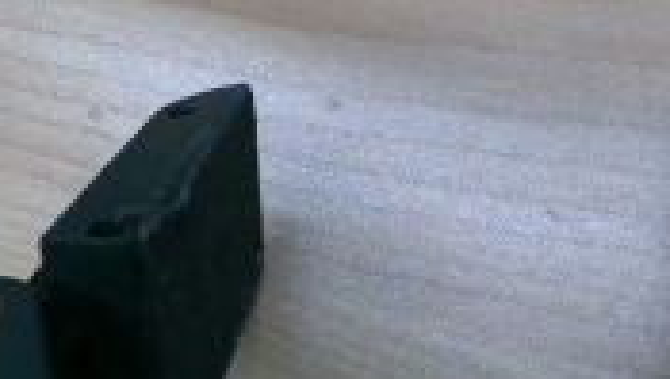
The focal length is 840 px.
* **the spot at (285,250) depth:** 10.9 cm.
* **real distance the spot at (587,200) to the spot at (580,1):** 3.3 cm.
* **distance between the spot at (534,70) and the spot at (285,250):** 4.3 cm.
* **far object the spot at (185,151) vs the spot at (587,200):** The spot at (587,200).
